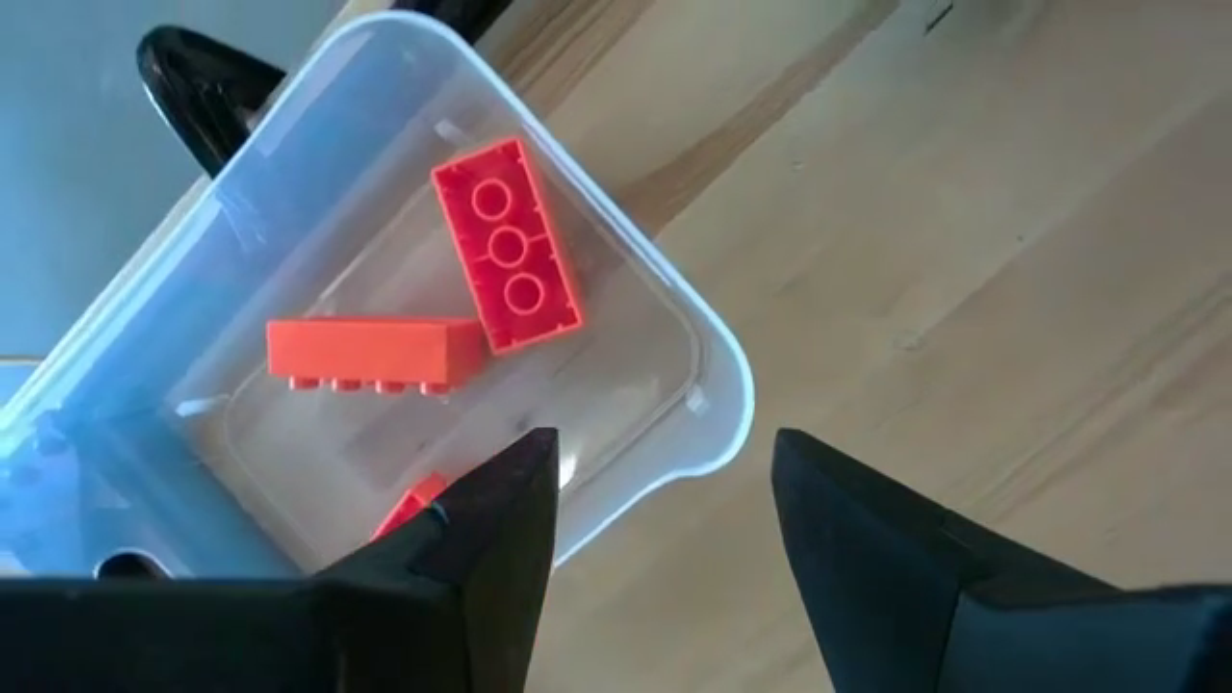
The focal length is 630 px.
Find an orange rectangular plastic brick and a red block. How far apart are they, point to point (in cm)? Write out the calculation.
Orange rectangular plastic brick: pixel (391, 355), depth ≈ 20.1 cm
Red block: pixel (511, 251), depth ≈ 20.8 cm
Gap across the image ≈ 5.1 cm
Depth gap = 20.8 - 20.1 = 0.7 cm
Straight-line distance = √(gap across the image² + depth gap²) = √(5.1² + 0.7²) = 5.1 cm
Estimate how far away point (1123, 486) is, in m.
0.206
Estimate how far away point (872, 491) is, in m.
0.080
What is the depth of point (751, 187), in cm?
21.3
